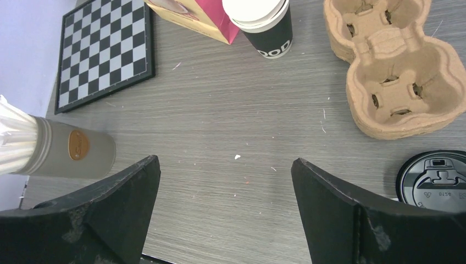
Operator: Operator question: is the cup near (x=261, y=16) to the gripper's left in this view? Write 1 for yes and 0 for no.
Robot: 0
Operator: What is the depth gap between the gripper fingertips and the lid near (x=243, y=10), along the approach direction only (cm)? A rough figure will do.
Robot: ~24 cm
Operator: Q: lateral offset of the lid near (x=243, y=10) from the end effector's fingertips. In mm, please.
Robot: Right by 21 mm
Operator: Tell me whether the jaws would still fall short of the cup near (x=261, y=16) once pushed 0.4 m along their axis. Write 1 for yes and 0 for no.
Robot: 0
